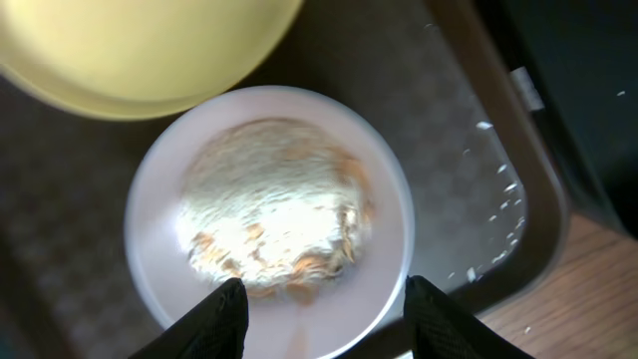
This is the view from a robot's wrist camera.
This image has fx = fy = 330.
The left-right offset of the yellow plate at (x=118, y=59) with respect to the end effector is 11 centimetres to the left.
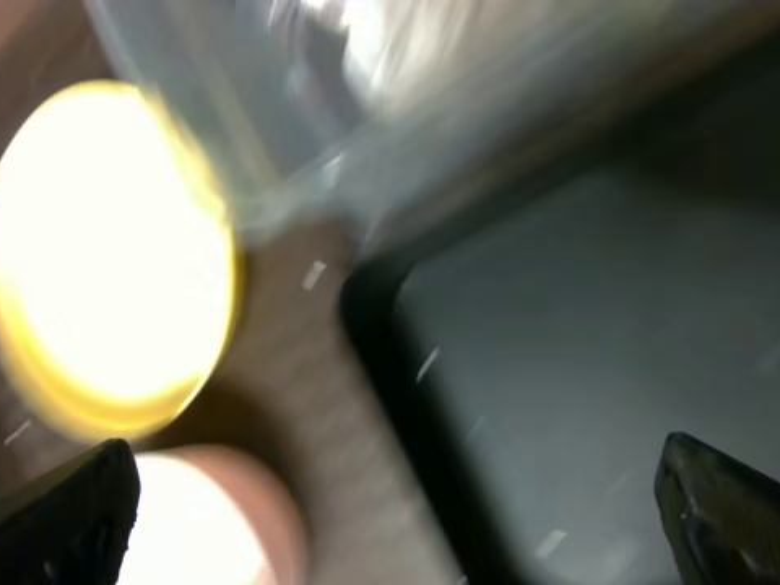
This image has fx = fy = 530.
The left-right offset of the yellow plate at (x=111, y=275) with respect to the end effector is 16 centimetres to the left.
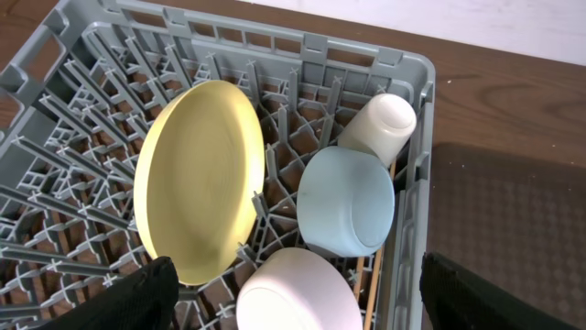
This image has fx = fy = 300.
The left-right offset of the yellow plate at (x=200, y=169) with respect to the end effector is 9 centimetres to the left.
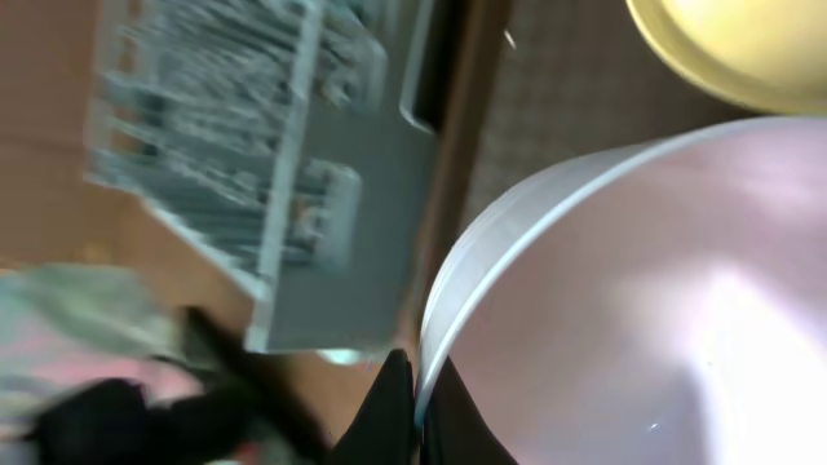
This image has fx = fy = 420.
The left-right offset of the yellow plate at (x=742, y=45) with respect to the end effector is 13 centimetres to the right.
